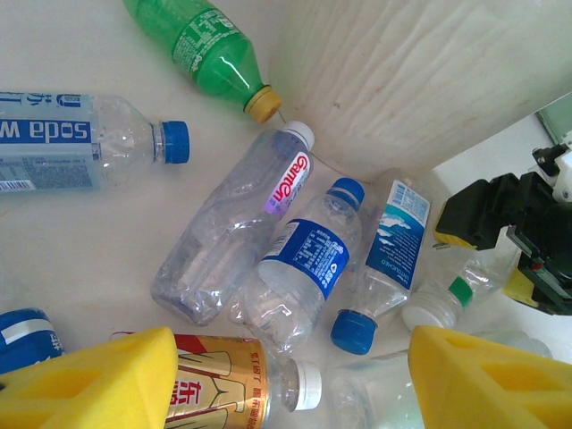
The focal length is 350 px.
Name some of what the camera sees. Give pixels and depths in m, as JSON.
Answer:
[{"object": "orange-labelled bottle", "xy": [219, 385], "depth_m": 0.194}, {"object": "blue-labelled bottle", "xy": [304, 269], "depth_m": 0.236}, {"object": "soda bottle", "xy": [63, 144], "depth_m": 0.213}, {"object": "longer white-capped bottle", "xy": [237, 228], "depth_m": 0.240}, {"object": "green bottle", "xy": [201, 40], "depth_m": 0.281}]

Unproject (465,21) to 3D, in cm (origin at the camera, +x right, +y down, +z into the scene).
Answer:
(9.3, -10.1, 18.2)

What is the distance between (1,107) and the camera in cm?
20.6

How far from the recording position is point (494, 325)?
35.0cm

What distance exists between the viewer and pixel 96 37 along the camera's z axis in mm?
310

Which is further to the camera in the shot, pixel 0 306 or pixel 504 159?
pixel 504 159

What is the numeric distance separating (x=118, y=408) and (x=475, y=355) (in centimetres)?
7.1

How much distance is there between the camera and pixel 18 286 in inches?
8.87

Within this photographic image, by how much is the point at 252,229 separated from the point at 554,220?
0.215 m

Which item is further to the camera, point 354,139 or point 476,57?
point 354,139

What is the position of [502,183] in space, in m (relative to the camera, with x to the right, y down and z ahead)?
(0.169, -0.024, 0.272)

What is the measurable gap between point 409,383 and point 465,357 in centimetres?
26.0

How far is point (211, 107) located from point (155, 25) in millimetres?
79

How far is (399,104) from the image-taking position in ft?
0.813

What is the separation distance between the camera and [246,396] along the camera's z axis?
0.647ft

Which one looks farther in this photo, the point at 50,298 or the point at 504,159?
the point at 504,159

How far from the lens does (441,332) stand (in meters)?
0.084

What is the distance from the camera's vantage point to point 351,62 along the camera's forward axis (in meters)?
0.244
